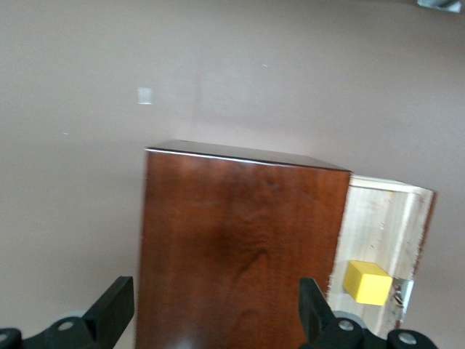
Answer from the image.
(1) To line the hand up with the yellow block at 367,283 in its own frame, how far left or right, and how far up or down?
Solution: right by 213 mm and down by 123 mm
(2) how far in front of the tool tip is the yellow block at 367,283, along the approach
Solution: 255 mm
